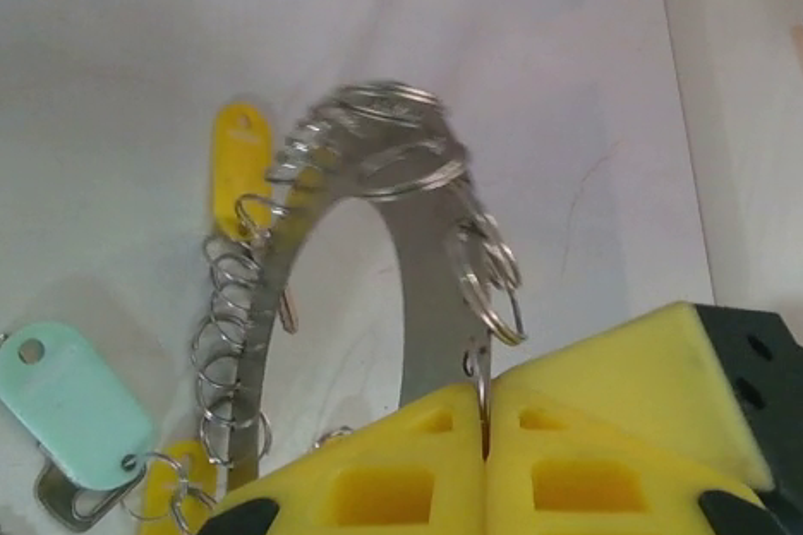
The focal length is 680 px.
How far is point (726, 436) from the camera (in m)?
0.092
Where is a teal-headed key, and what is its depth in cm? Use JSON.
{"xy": [48, 374], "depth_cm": 17.0}
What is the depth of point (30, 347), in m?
0.167
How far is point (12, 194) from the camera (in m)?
0.172
